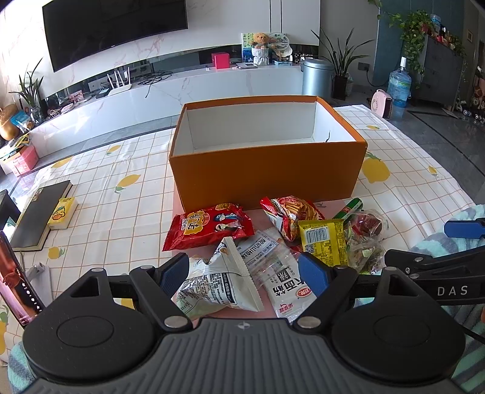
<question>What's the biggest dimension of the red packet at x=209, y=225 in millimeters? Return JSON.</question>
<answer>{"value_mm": 123}</answer>
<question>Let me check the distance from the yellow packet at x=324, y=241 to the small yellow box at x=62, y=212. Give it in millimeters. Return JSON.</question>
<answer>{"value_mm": 480}</answer>
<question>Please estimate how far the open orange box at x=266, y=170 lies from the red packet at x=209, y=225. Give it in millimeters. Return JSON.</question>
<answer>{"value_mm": 110}</answer>
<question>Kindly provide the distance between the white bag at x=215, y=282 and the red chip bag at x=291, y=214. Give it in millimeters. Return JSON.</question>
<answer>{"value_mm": 136}</answer>
